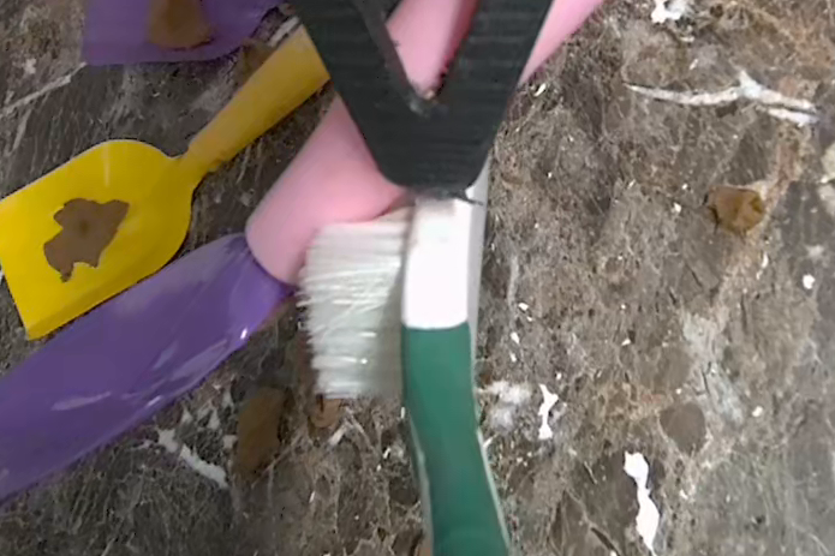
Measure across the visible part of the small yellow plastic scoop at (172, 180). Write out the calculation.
Physical span ≈ 14.5 cm
Opposite edges: (4, 278), (287, 114)
Span in the image = √((287 − 4)² + (278 − 114)²) = 327 px
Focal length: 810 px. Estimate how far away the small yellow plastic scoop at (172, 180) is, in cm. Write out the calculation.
Distance from the camera = focal length × physical span / span in the image = 810 × 14.5 / 327 = 35.9 cm
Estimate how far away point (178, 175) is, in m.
0.37
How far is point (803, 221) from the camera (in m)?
0.30
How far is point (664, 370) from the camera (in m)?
0.30
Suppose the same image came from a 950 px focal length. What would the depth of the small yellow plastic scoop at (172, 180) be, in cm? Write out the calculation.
Distance from the camera = focal length × physical span / span in the image = 950 × 14.5 / 327 = 42.1 cm
